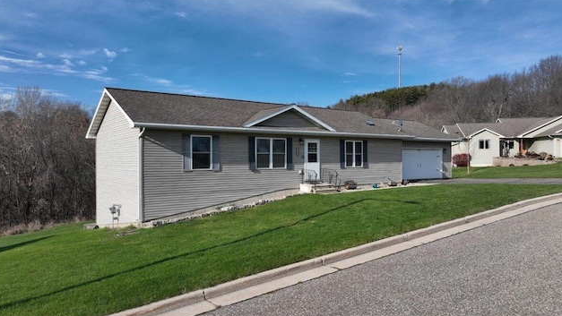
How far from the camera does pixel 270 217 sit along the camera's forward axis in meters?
10.8

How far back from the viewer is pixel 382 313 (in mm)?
3973

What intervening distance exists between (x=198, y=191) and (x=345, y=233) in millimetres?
7122

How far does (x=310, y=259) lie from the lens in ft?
20.1

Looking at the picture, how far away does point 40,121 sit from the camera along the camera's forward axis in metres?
26.2

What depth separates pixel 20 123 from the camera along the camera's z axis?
25.1 metres

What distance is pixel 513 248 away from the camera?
6.29m

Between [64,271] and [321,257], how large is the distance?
4.92m

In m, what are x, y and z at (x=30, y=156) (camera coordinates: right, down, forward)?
(-16.68, -0.12, 23.83)

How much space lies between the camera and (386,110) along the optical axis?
237 feet

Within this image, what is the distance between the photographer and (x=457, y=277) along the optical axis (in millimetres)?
5021

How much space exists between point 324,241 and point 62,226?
19.0 meters

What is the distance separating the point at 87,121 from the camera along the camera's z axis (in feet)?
100.0

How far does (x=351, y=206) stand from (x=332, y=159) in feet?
18.9

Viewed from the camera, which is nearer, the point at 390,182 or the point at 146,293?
the point at 146,293

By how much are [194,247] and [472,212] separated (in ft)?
23.5

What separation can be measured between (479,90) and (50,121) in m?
63.0

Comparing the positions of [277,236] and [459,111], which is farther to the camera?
[459,111]

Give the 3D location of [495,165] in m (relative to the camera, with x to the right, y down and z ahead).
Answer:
(20.86, 0.70, 35.19)

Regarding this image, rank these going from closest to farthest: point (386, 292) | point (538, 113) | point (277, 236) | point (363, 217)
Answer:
1. point (386, 292)
2. point (277, 236)
3. point (363, 217)
4. point (538, 113)

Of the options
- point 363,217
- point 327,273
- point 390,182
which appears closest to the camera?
point 327,273

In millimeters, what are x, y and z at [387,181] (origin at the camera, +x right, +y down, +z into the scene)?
(5596, 1225, 18924)

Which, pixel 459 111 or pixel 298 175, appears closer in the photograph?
pixel 298 175
